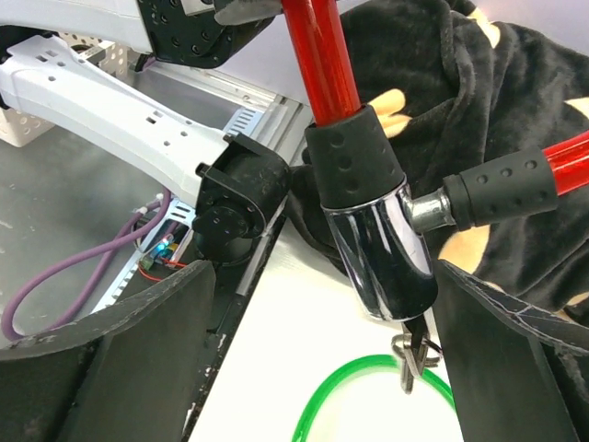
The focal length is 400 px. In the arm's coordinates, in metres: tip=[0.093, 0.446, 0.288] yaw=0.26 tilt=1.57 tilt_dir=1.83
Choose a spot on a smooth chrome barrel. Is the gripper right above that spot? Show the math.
Smooth chrome barrel: at (383, 253)
Where the gripper would land: (320, 267)
Gap right in the image ≈ 0.006 m
Gap up in the image ≈ -0.021 m, after correcting for the viewing angle (in raw pixels, the point is above the landing spot)
Image right, in the arm's axes = (cos(yaw), sin(yaw)) = (cos(0.26), sin(0.26)) = (0.966, 0.257)
Image up, in the arm's axes = (-sin(yaw), cos(yaw)) = (-0.257, 0.966)
Move = gap right * image right + gap up * image up = 0.006 * (0.966, 0.257) + (-0.021) * (-0.257, 0.966) = (0.011, -0.019) m
Target = tip + move = (0.093, 0.446) + (0.011, -0.019) = (0.104, 0.427) m
Distance to move = sqrt(0.011^2 + (-0.019)^2) = 0.022 m
Lined up (within 0.02 m)? 0.022 >= 0.02, so no
